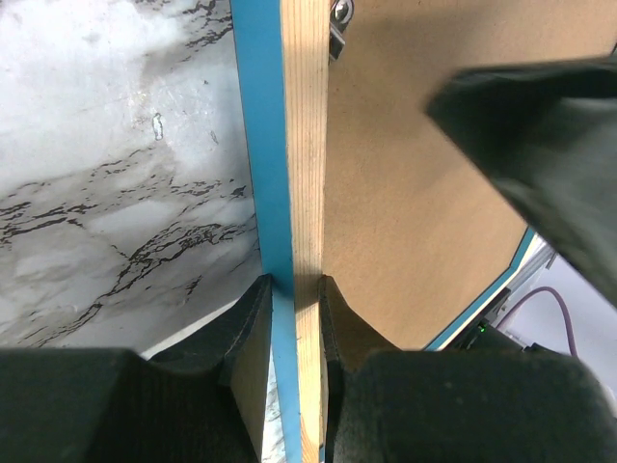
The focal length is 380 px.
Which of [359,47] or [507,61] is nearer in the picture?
[359,47]

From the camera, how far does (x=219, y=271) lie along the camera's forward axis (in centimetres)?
13.4

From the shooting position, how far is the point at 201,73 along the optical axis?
0.309 ft

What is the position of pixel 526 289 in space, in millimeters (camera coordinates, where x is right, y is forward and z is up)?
(401, 699, -100)

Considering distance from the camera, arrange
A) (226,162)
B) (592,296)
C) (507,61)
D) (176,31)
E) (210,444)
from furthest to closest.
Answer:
(592,296), (507,61), (226,162), (176,31), (210,444)

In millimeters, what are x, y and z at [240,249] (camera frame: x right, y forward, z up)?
(-25, 136, -5)

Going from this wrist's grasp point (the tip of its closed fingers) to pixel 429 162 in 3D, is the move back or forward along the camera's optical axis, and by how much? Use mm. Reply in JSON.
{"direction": "forward", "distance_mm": 31}

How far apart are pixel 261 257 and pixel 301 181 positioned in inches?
1.75

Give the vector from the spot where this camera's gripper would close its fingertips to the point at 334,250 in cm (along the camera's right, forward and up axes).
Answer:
(1.6, 1.5, 1.3)

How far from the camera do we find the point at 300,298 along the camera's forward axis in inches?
5.64

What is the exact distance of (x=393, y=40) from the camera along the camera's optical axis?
121 millimetres

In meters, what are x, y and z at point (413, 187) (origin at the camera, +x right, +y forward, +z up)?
(0.049, 0.183, 0.023)

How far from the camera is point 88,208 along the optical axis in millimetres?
92

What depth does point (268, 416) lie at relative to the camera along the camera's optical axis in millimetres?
224

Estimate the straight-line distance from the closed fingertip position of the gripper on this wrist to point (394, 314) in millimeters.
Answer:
130

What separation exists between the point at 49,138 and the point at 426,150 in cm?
14.5

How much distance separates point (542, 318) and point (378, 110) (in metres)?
0.779

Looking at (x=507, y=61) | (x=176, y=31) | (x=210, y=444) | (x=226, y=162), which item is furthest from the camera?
(x=507, y=61)

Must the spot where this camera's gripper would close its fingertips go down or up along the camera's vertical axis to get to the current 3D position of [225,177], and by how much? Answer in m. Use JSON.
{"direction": "up", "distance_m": 0.037}

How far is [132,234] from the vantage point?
10.4cm

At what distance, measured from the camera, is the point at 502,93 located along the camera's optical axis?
0.277ft

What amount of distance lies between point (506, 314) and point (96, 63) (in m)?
0.745

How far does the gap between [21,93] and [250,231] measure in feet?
0.249

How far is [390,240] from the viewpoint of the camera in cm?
19.7

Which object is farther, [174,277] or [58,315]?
[174,277]

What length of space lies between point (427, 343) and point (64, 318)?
0.326 meters
